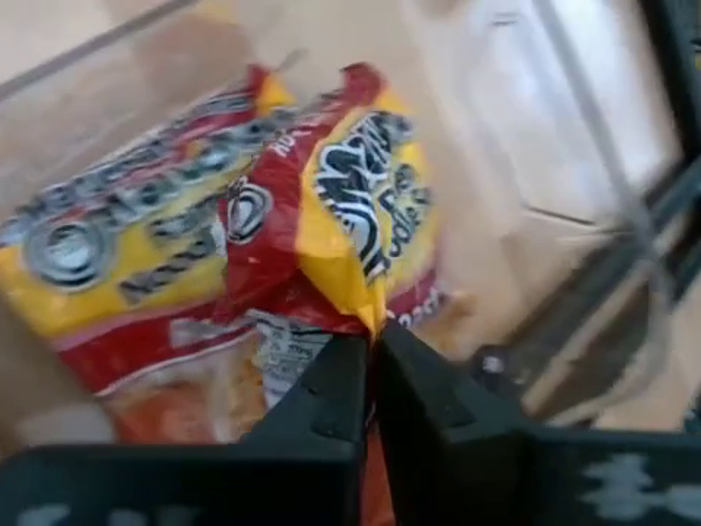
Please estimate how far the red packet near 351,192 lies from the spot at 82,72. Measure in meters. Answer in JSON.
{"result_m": 0.116}
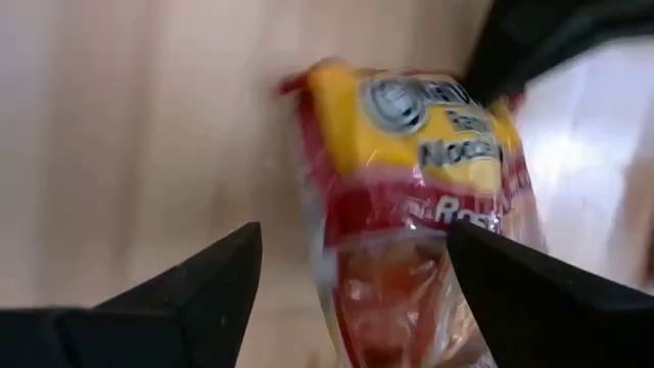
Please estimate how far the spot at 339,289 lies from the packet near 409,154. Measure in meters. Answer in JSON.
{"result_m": 0.049}
